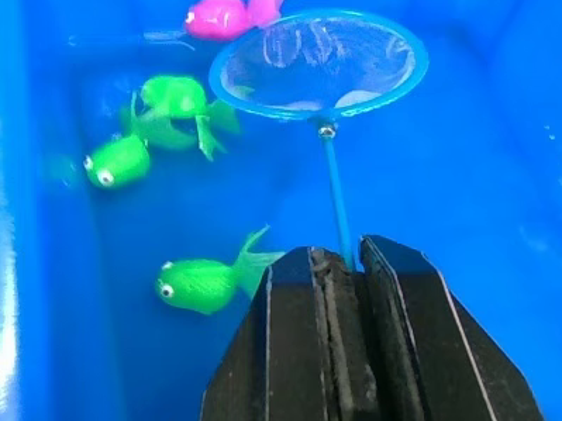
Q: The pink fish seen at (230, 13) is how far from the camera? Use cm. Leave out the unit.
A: 22.1
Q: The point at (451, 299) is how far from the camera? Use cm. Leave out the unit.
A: 7.0
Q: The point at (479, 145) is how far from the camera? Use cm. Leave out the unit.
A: 23.0
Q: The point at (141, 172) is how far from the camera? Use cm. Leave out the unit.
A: 20.4
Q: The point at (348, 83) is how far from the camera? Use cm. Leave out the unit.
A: 19.3
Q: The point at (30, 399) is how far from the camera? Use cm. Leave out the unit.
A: 10.1
